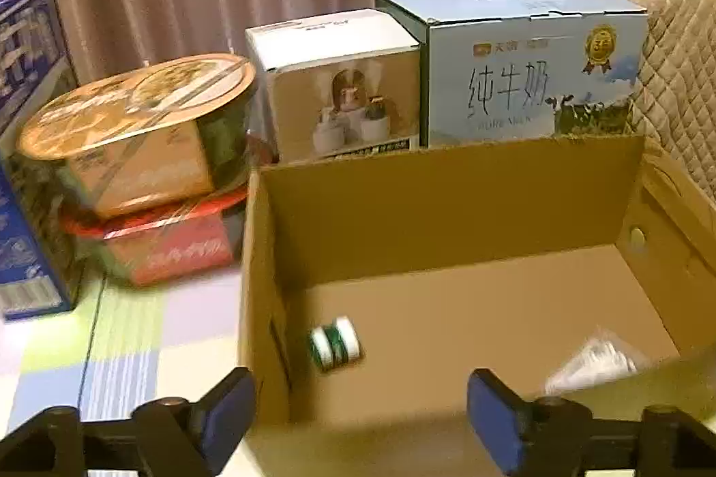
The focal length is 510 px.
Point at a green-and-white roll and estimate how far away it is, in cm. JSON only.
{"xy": [337, 343], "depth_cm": 38.9}
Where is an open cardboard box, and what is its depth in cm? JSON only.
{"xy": [444, 204], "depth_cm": 40.7}
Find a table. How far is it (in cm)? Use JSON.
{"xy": [150, 347], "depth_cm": 41.0}
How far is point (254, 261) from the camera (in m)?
0.301
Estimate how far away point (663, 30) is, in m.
0.580
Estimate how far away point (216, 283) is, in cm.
46.3
